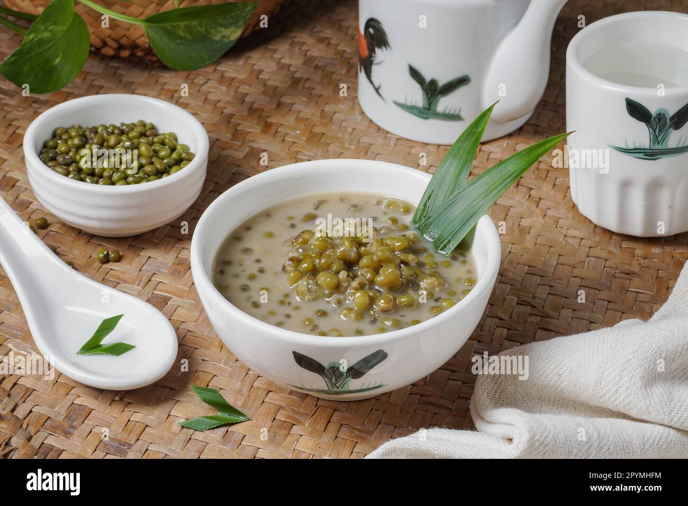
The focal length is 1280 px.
What is the true length of the coconut milk broth seen at (320, 315), not its size in pixels?
I'd say 106 mm.

Measure how far the white ceramic bowl seen at (288, 344) and the coconut milk broth seen at (320, 315) are from each other.
Close to 28 mm.

Please tell me the depth of the coconut milk broth seen at (320, 315) as seen from the camera.
498 mm, roughly.

From this photo, how wide is the white ceramic bowl seen at (288, 344)?
It measures about 112 mm.

